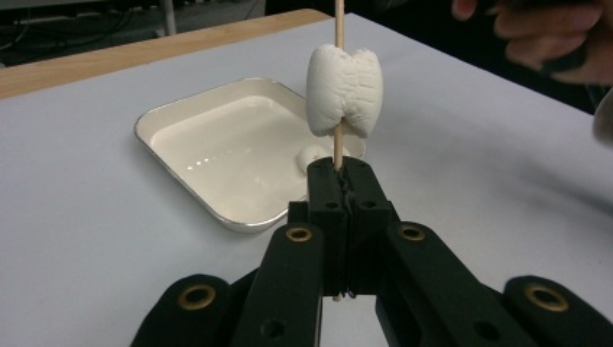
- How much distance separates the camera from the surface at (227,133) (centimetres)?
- 28.2 cm
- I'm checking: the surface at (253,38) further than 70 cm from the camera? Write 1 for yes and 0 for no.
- 0
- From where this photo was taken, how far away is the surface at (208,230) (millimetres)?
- 211 mm
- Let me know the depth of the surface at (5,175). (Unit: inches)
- 8.5 in
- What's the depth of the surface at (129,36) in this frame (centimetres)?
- 169.8 cm
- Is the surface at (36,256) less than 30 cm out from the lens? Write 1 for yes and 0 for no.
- 1
